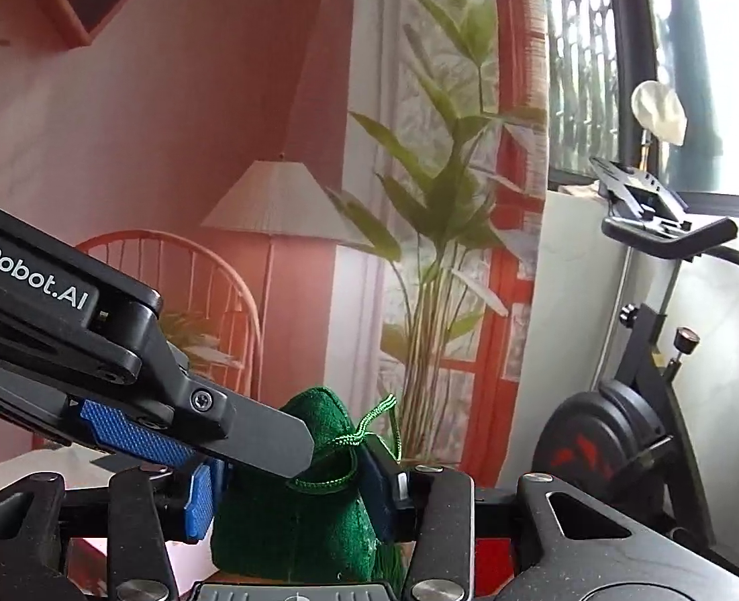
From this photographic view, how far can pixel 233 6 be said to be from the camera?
0.735 metres

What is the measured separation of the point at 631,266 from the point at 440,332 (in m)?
0.777

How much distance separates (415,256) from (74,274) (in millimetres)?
797

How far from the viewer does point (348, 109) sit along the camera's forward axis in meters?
0.806

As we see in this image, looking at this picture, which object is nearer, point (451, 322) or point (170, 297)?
point (170, 297)

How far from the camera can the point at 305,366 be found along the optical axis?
2.829 feet

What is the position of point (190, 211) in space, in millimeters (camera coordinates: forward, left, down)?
(778, 289, -150)

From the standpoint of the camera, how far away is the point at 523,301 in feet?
3.034

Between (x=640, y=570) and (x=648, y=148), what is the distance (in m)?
1.589

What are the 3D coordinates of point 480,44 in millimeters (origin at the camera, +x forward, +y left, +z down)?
(837, -222, -475)

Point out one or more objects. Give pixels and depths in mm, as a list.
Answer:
- pouch [309, 523]: 147 mm

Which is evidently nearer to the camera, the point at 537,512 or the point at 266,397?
the point at 537,512

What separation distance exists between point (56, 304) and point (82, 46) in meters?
0.864

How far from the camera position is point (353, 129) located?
81.3cm

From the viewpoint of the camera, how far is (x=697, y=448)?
1.015m

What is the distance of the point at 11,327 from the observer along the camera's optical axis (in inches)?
3.19

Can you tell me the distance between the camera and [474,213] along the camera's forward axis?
87.9 cm

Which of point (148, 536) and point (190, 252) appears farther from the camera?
point (190, 252)
